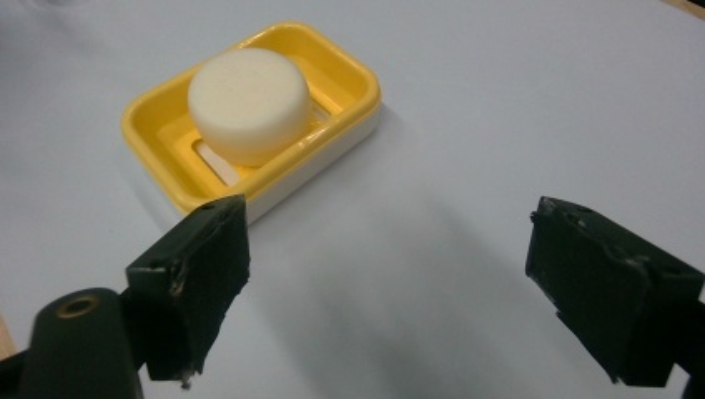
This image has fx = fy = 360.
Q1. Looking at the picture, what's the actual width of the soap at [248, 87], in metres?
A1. Edge to edge, the soap at [248, 87] spans 0.061 m.

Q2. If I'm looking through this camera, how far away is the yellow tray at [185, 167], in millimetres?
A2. The distance from the camera to the yellow tray at [185, 167] is 205 mm.

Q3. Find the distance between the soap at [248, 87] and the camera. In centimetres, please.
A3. The camera sees the soap at [248, 87] at a depth of 18.8 cm.

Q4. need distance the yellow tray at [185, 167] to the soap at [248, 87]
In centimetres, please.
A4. As the crow flies, the yellow tray at [185, 167] to the soap at [248, 87] is 6.0 cm.

